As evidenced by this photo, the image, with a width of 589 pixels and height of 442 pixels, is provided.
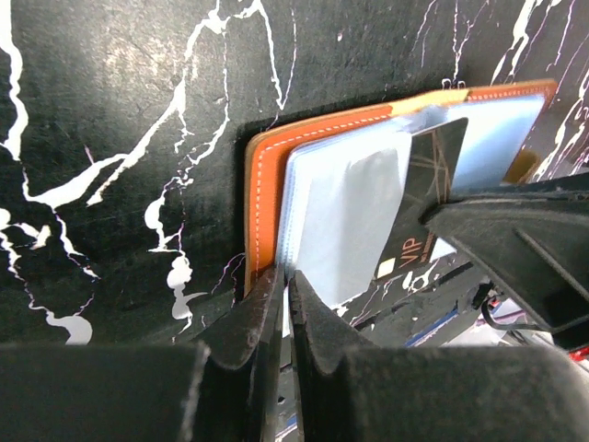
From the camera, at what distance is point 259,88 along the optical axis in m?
0.108

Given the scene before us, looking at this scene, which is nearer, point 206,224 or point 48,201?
point 48,201

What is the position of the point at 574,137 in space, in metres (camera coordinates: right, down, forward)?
(0.235, -0.070, 0.334)

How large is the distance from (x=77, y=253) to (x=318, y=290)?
0.097m

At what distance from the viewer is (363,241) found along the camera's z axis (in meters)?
0.164

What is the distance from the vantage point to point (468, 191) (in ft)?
0.584

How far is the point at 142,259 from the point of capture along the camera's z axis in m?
0.114

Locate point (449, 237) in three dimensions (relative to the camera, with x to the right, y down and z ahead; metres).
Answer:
(0.069, 0.007, 0.178)

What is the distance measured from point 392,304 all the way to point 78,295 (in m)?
0.209

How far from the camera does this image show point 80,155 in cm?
8.7

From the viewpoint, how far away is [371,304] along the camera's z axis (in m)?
0.245

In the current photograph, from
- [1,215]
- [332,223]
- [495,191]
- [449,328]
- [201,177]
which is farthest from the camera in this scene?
[449,328]

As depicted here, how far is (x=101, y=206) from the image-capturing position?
0.319ft

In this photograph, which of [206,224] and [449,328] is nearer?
[206,224]

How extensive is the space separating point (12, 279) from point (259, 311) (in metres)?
0.059

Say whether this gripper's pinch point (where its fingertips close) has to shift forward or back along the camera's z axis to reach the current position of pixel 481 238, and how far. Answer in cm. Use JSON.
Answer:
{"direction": "forward", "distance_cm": 2.5}

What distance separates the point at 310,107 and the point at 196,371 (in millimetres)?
100

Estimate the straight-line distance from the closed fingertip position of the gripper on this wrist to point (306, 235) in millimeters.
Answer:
19

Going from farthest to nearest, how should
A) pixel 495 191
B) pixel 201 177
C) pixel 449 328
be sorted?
pixel 449 328 > pixel 495 191 > pixel 201 177

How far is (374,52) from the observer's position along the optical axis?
0.129m

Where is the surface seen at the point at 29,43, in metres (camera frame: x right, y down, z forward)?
(-0.048, -0.032, 0.071)

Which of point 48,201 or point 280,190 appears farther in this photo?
point 280,190

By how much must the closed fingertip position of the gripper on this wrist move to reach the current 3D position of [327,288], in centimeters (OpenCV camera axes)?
(1.8, 1.0, 2.3)

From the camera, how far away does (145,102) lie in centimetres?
9.0

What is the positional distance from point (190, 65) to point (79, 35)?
0.024 metres

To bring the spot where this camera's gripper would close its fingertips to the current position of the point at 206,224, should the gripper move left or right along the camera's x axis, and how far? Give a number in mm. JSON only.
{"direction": "left", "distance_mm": 23}

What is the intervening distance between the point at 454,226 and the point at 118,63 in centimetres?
14.4
